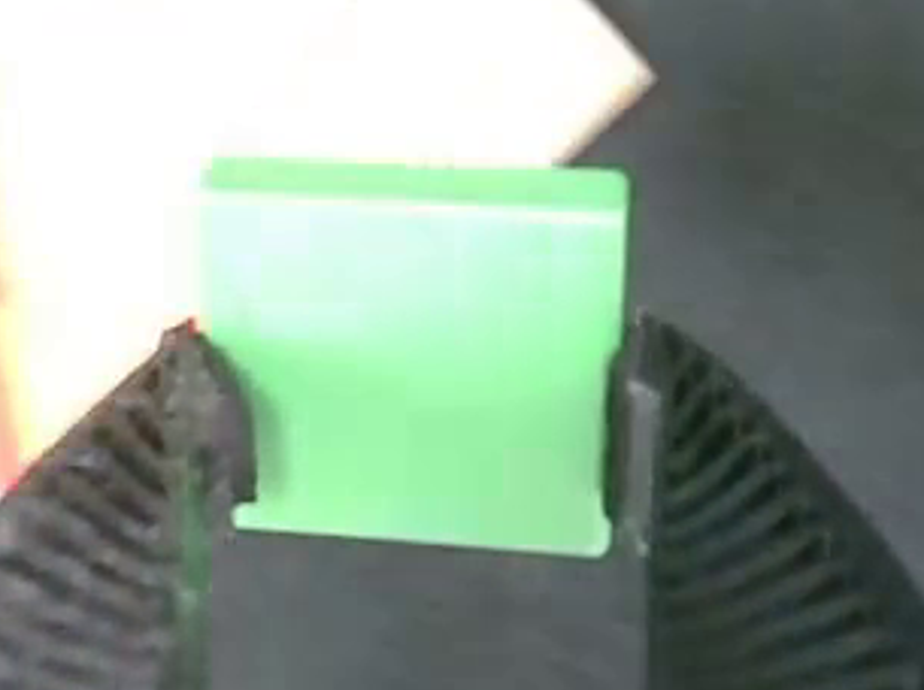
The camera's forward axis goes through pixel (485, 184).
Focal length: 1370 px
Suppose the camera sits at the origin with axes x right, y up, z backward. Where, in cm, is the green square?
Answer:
(-0.6, -1.3, -12.5)
